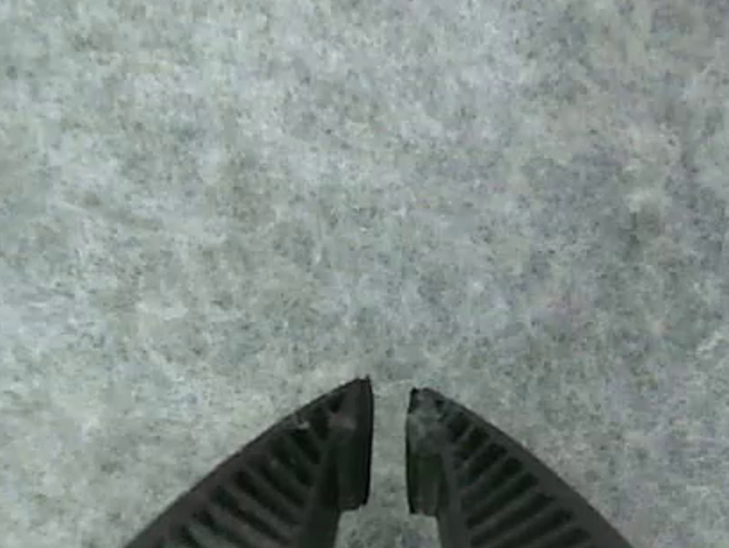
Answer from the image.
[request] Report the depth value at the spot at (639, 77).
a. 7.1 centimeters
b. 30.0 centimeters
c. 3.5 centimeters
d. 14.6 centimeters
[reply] d.
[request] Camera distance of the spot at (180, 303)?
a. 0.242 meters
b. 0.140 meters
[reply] b.
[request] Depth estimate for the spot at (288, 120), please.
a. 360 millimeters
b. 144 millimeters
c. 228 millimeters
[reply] b.
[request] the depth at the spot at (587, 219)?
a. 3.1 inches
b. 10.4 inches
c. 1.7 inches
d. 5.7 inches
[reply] d.
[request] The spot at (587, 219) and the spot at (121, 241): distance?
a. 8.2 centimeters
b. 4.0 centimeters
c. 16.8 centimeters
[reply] a.
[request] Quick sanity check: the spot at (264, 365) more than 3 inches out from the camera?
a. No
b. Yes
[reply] b.
